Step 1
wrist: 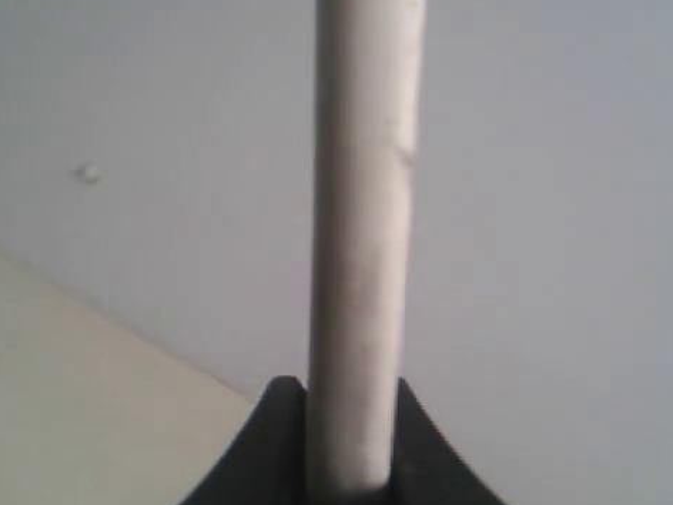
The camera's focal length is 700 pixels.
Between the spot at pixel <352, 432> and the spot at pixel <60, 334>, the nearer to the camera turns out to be the spot at pixel <352, 432>.
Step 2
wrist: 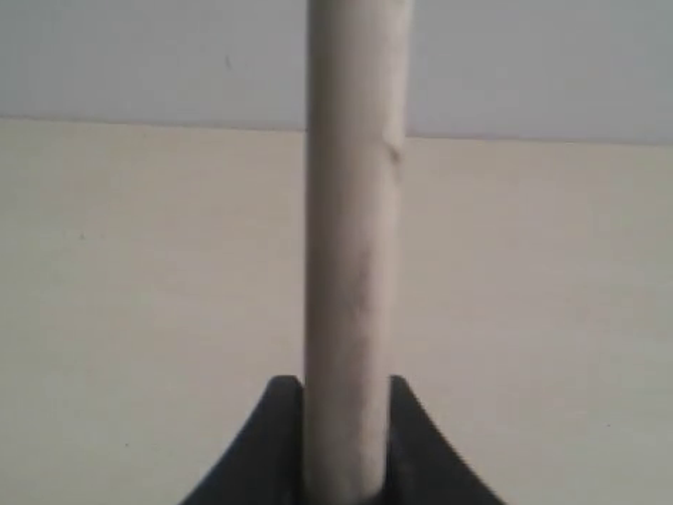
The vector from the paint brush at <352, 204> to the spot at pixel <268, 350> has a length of 0.233 meters.
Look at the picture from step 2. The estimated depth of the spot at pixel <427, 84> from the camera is 0.420 meters.
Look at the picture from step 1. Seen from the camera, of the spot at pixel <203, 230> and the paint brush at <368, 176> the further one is the spot at pixel <203, 230>.
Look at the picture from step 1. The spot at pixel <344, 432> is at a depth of 0.084 meters.
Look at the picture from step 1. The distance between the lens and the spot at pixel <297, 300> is 0.604 meters.
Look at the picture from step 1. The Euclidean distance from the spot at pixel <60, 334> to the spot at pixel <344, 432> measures 0.604 meters.
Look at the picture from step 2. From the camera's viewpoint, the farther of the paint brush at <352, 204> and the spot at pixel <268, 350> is the spot at pixel <268, 350>.
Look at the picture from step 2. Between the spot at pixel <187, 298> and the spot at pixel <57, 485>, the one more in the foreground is the spot at pixel <57, 485>.
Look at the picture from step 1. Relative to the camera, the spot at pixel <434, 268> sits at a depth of 0.543 meters.
